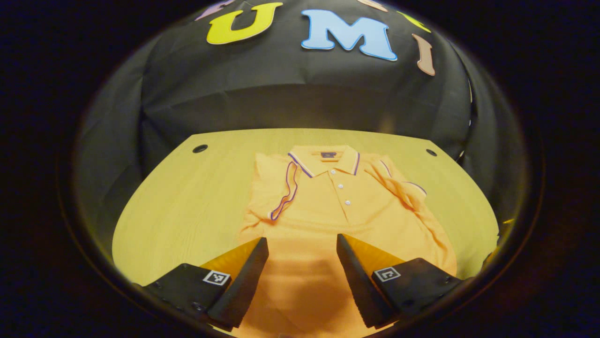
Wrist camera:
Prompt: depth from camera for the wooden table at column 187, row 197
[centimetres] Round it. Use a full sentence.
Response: Looking through the camera, the wooden table at column 187, row 197 is about 25 cm away.

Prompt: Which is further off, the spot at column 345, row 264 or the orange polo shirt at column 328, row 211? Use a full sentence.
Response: Of the spot at column 345, row 264 and the orange polo shirt at column 328, row 211, the one sitting further away is the orange polo shirt at column 328, row 211.

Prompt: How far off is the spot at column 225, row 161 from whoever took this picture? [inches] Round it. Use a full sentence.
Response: Measured from the camera, the spot at column 225, row 161 is 14 in away.

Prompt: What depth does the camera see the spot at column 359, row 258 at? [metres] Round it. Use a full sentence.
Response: The spot at column 359, row 258 lies at roughly 0.09 m from the camera.

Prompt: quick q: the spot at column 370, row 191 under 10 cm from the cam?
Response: no

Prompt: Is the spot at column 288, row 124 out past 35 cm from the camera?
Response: yes

